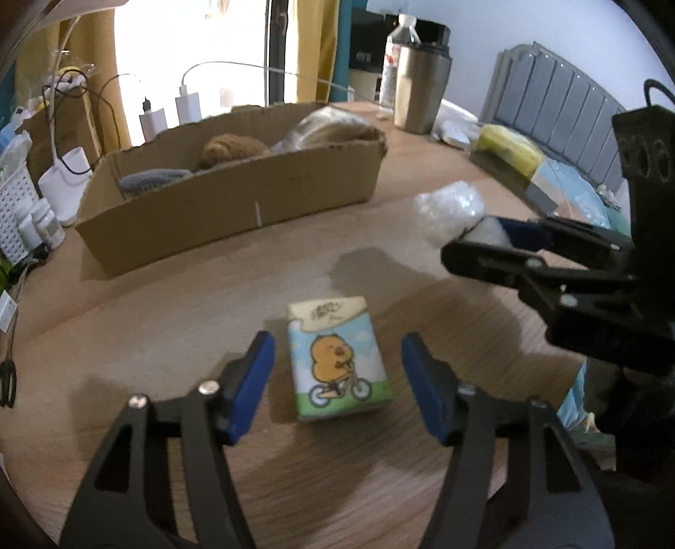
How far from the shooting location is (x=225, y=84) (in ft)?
4.32

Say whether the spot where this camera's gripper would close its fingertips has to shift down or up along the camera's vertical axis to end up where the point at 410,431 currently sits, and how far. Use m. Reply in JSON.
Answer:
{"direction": "down", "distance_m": 0.054}

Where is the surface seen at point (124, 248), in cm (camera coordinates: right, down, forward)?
(-16.1, -1.9, 14.8)

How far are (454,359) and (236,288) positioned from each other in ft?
0.51

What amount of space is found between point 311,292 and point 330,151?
10.1 centimetres

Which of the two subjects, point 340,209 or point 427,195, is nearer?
point 427,195

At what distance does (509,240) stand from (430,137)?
32.6 cm

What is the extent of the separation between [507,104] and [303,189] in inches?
85.82

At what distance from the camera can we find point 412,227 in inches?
8.90

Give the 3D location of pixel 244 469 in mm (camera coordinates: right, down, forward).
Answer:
(-48, 103, 101)

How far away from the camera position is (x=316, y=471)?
0.10 m

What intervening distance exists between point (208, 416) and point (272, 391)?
7.3 centimetres

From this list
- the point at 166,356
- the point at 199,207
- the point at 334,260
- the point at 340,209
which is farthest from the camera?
the point at 340,209

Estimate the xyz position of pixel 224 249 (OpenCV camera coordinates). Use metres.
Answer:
(-0.089, -0.019, 0.193)

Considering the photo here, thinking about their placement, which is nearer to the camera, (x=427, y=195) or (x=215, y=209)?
(x=427, y=195)

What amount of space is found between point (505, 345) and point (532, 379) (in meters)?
0.04

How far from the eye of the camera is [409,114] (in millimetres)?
359

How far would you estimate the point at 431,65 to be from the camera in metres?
0.28

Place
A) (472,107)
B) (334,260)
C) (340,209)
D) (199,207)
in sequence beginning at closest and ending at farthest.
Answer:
(199,207)
(334,260)
(340,209)
(472,107)

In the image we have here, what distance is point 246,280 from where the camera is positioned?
0.580 feet

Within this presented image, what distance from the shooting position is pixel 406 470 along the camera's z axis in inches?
4.21

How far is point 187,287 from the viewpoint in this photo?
0.17 metres

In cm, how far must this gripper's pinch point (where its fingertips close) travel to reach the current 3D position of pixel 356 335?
1.1

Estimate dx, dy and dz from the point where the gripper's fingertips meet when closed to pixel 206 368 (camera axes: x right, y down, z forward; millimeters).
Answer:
(-78, 22, 4)

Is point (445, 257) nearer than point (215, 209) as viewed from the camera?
Yes

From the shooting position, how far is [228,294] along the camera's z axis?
16.9 centimetres

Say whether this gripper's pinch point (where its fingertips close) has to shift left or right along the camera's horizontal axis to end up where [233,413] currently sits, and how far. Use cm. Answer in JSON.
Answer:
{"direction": "left", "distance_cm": 3.2}
